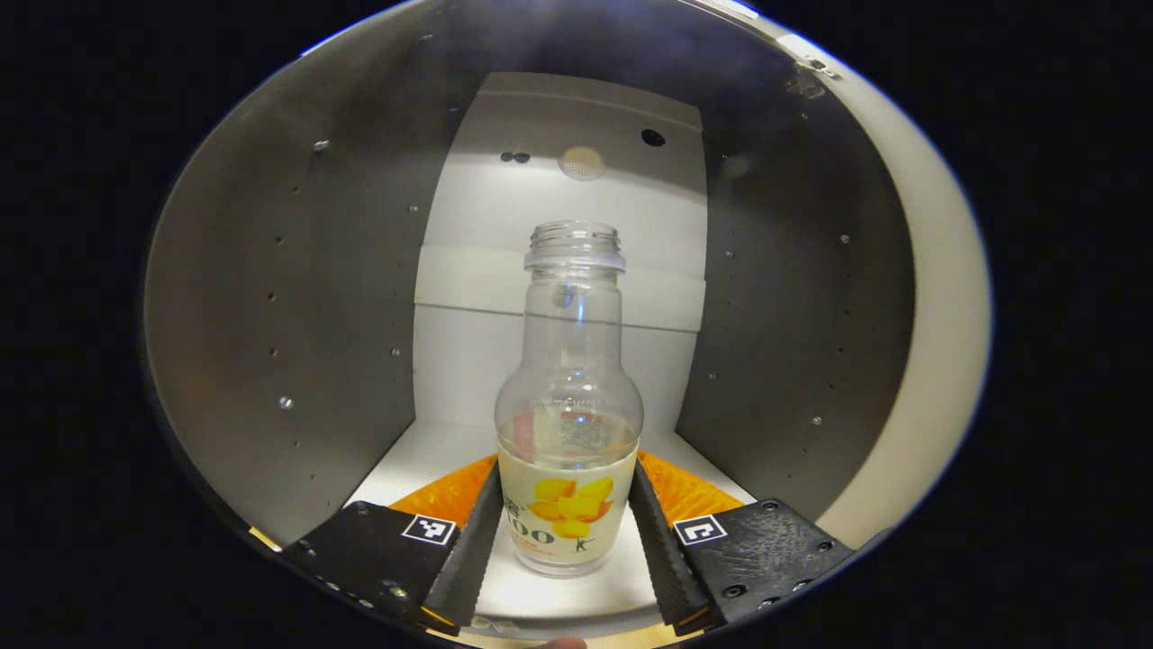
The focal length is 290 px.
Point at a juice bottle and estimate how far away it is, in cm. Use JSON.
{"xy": [568, 433], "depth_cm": 8.2}
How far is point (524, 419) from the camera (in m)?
0.086
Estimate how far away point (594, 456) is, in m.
0.081
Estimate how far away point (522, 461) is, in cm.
8.2
